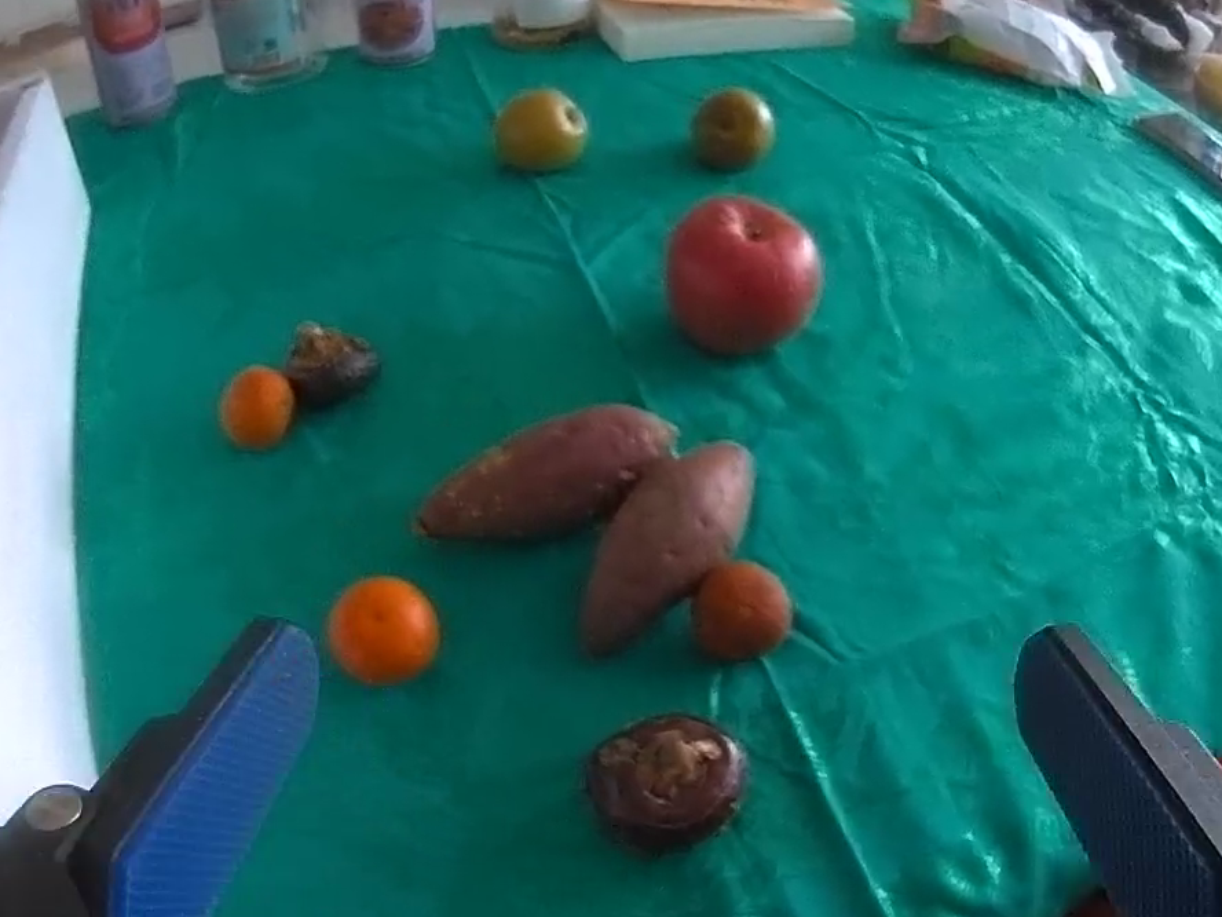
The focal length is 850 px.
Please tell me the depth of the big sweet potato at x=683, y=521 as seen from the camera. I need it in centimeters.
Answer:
26.6 centimeters, roughly.
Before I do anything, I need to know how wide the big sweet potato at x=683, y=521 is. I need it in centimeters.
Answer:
Best guess: 3.5 centimeters.
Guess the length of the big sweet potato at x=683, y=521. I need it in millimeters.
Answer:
About 77 millimeters.
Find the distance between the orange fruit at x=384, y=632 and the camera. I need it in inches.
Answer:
Somewhere near 9.5 inches.
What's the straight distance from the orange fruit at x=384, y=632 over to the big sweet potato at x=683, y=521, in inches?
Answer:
My estimate is 3.9 inches.
